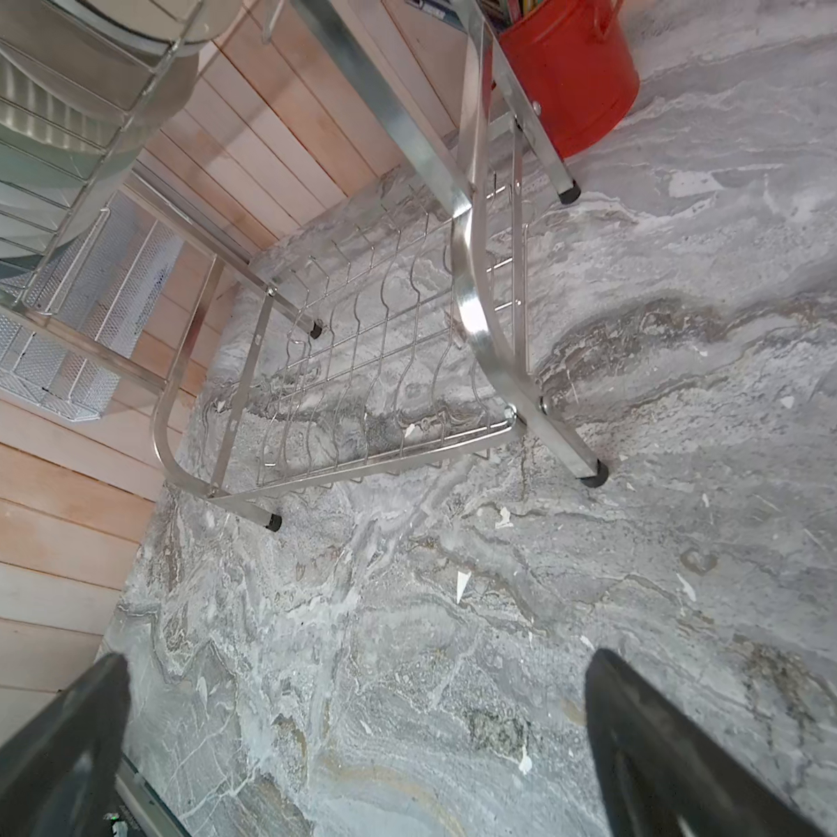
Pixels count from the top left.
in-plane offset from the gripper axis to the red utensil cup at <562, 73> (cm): right by 16.1 and up by 14.2
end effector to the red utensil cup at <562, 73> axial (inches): 14.1
